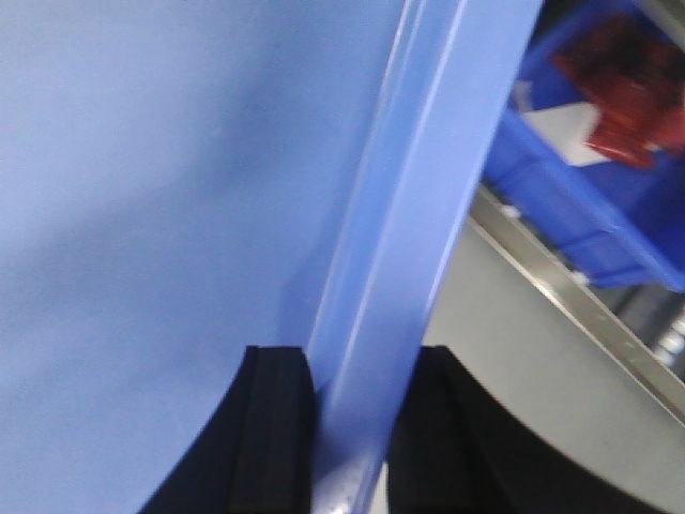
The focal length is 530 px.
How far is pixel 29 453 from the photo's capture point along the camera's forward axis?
0.545ft

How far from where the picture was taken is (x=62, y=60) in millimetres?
182

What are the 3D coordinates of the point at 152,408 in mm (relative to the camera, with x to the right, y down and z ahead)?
(-61, 55, 171)

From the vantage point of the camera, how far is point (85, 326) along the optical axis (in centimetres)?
17.6

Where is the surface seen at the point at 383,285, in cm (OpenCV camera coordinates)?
(0.9, 0.9, 10.5)

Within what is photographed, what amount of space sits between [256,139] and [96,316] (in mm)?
81

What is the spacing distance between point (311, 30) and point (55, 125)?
0.093 metres

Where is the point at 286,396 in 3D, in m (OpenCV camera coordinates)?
(-0.009, 0.027, 0.091)

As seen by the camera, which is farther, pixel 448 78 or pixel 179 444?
pixel 179 444

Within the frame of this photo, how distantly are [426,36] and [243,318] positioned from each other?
0.365ft

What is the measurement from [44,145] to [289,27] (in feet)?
0.301

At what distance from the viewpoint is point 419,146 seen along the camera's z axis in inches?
4.12

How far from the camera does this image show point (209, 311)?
0.179 meters

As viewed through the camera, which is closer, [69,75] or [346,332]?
[346,332]

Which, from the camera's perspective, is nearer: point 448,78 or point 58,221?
point 448,78

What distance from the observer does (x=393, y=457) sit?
0.101 meters

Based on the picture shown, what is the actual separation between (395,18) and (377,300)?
106 millimetres

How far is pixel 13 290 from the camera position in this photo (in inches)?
6.78

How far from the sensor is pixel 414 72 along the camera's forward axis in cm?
11.0

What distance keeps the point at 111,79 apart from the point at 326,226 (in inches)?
3.57

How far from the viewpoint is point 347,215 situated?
6.76 inches
